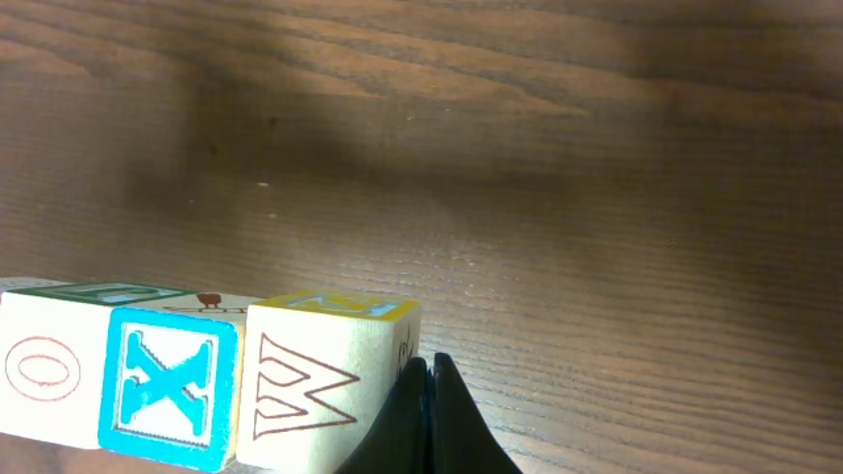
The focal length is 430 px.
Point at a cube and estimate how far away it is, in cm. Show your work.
Position in the image: (332, 341)
Opposite edges: (242, 376), (389, 388)
Size in pixels = √((389 − 242)² + (388 − 376)²) = 147 px
Real size ≈ 3.0 cm
Distance = focal length × real size ÷ size in pixels = 430 × 3.0 ÷ 147 = 8.8 cm
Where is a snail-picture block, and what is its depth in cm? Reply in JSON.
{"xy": [54, 316], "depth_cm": 9.5}
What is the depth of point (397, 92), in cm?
21.9
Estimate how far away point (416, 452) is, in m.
0.06
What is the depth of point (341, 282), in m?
0.21
